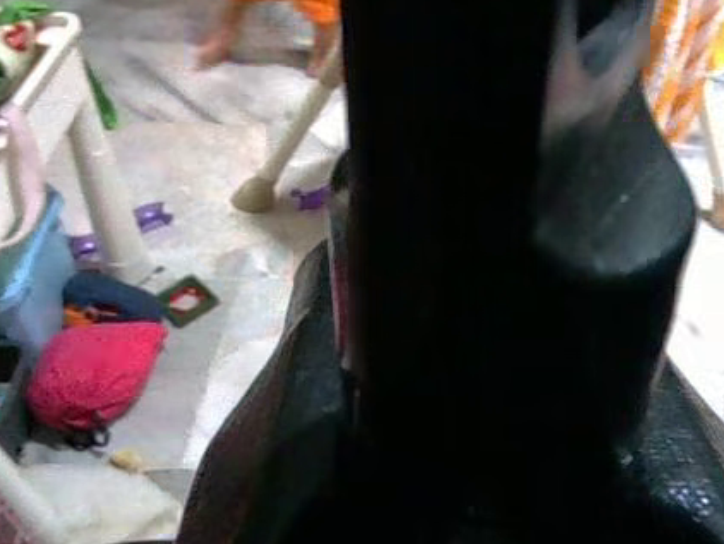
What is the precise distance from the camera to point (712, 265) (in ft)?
3.43

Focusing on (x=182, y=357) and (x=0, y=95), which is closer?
(x=0, y=95)

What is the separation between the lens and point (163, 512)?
81.5 centimetres

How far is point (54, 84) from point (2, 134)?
12.6 centimetres

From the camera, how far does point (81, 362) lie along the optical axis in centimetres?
87.6

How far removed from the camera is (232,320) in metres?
1.00

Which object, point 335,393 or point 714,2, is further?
point 714,2

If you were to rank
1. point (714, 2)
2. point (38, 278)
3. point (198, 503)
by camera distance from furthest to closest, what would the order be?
point (38, 278), point (714, 2), point (198, 503)

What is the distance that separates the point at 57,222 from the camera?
954 mm

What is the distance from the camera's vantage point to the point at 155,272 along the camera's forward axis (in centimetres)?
106.8

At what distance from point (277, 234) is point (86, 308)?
0.999ft

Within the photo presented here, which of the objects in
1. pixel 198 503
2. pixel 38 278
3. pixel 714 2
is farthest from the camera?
pixel 38 278

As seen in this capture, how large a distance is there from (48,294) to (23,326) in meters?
0.07

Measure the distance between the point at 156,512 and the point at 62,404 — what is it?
171 millimetres

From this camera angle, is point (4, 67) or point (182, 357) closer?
point (4, 67)

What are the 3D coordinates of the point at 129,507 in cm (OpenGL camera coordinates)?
(-26.6, -26.9, -82.0)

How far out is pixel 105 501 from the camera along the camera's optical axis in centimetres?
82.3

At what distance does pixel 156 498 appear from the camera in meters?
0.83

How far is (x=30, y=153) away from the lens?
0.71 metres

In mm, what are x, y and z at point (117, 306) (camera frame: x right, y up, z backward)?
(-332, -46, -972)

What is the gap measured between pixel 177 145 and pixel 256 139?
141mm

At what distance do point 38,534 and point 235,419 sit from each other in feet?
2.41

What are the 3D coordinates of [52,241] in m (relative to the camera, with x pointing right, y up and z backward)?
(-0.412, 0.042, -0.953)
